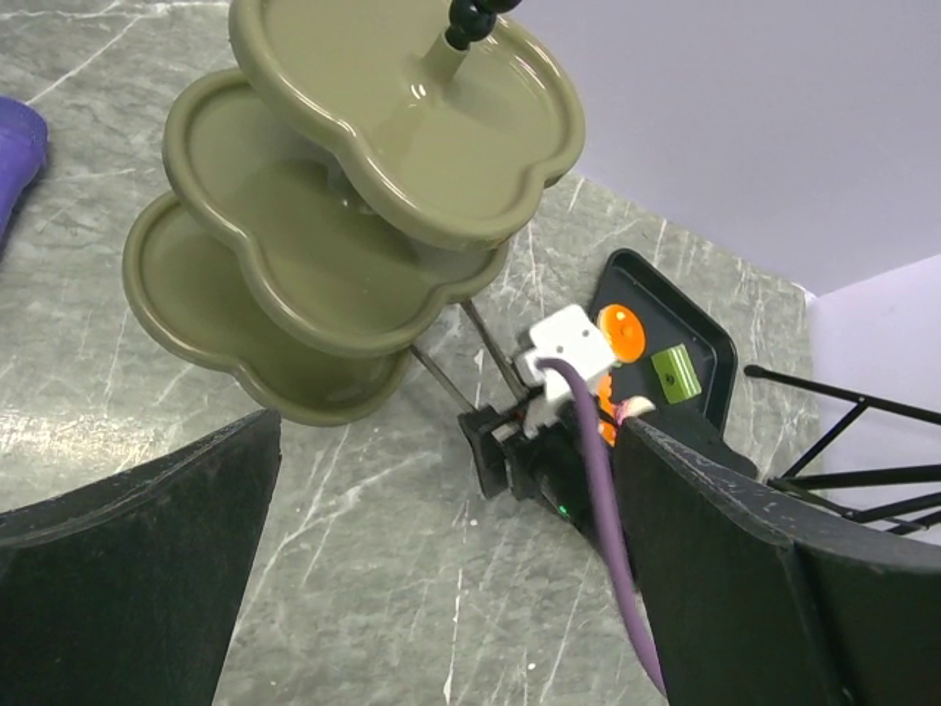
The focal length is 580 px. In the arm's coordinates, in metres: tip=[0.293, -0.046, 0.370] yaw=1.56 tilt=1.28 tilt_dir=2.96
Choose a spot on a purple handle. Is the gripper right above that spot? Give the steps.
Purple handle: pixel (24, 133)
Spot straight below the gripper: (226, 517)
Offset right in the picture ≈ -0.181 m
Offset up in the picture ≈ 0.248 m
Picture right, in the arm's axes = (cos(yaw), sin(yaw)) = (cos(1.56), sin(1.56)) = (0.011, 1.000)
Picture up, in the arm's axes = (-sin(yaw), cos(yaw)) = (-1.000, 0.011)
Move = offset right · picture right + offset up · picture up = -0.181 · (0.011, 1.000) + 0.248 · (-1.000, 0.011) = (-0.250, -0.178) m
New position = tip + move = (0.293, -0.046) + (-0.250, -0.178) = (0.043, -0.224) m
Length of the move = √((-0.250)² + (-0.178)²) = 0.307 m
Lined up (within 0.02 m)? 0.307 ≥ 0.02, so no
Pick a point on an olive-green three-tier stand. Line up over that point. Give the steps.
Olive-green three-tier stand: pixel (358, 172)
Spot straight below the gripper: (226, 517)
Offset right in the picture ≈ -0.004 m
Offset up in the picture ≈ 0.136 m
Picture right, in the arm's axes = (cos(yaw), sin(yaw)) = (cos(1.56), sin(1.56)) = (0.011, 1.000)
Picture up, in the arm's axes = (-sin(yaw), cos(yaw)) = (-1.000, 0.011)
Move = offset right · picture right + offset up · picture up = -0.004 · (0.011, 1.000) + 0.136 · (-1.000, 0.011) = (-0.136, -0.003) m
New position = tip + move = (0.293, -0.046) + (-0.136, -0.003) = (0.157, -0.049) m
Length of the move = √((-0.136)² + (-0.003)²) = 0.136 m
Lined up to begin with (within 0.02 m)? 0.136 ≥ 0.02, so no
